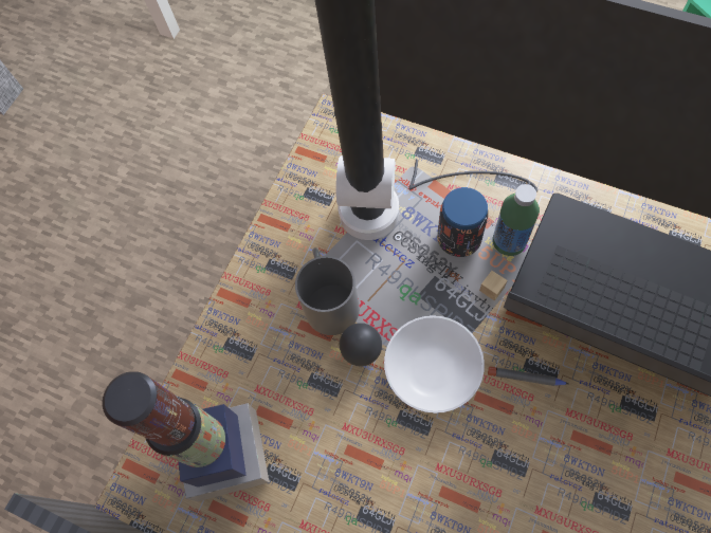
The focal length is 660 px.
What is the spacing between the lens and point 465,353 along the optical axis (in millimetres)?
1019

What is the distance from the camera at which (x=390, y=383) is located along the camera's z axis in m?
0.985

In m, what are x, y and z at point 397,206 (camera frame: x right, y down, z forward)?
(0.070, -0.101, 1.106)

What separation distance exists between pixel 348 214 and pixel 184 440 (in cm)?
49.4

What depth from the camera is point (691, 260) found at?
1057mm

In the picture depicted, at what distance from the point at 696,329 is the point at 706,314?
3.1 centimetres

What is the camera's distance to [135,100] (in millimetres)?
2035

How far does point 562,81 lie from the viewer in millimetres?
1327

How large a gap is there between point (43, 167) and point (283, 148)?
2.341 ft

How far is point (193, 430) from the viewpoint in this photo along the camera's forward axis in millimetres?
748

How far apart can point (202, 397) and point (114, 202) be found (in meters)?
1.047

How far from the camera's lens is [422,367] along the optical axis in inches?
40.32

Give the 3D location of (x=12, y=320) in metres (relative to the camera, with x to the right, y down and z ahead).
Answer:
(-0.918, 0.146, 1.767)

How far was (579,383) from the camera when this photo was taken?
1.003m

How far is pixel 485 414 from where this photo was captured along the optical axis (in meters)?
0.994

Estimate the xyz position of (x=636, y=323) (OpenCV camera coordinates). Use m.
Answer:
(0.439, 0.088, 1.021)

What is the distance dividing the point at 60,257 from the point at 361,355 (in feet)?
3.925

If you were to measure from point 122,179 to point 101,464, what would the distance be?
2.646ft
